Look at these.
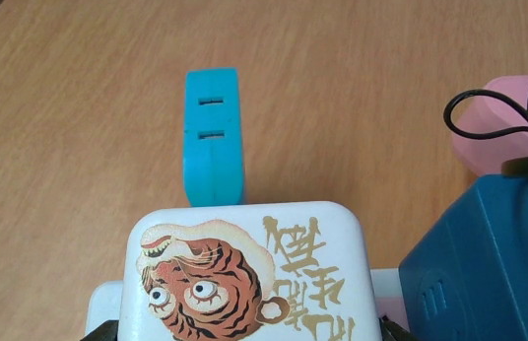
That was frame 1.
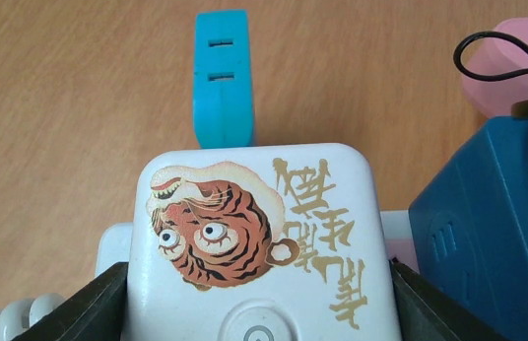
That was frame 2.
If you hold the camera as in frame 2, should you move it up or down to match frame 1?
up
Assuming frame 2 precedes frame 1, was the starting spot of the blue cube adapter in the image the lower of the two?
no
